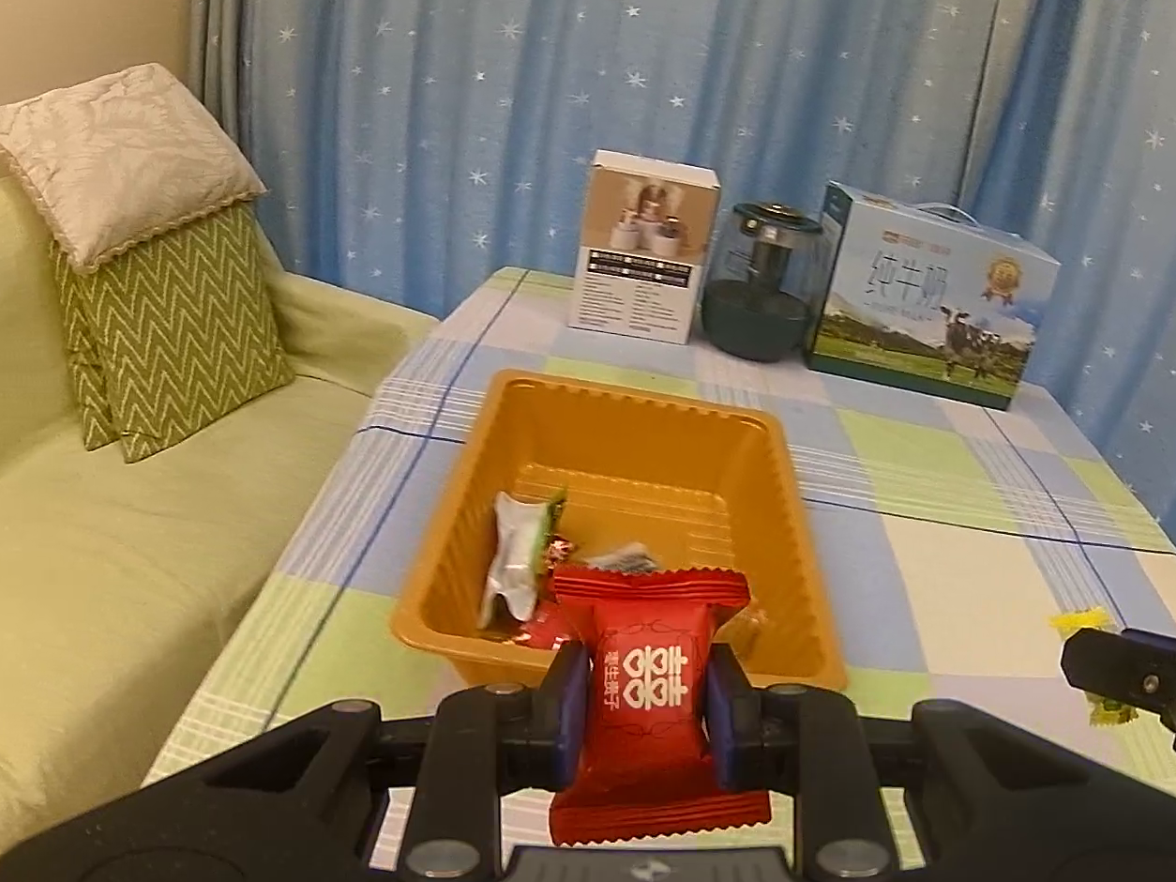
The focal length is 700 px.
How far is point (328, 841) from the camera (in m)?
0.059
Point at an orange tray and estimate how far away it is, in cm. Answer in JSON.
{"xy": [679, 476], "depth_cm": 53.4}
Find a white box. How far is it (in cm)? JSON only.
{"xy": [648, 213], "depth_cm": 68.9}
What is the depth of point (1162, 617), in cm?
50.3
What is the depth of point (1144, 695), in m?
0.153
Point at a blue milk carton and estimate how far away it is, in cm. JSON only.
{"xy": [935, 302], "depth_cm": 73.1}
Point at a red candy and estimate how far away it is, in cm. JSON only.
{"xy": [643, 781], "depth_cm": 13.5}
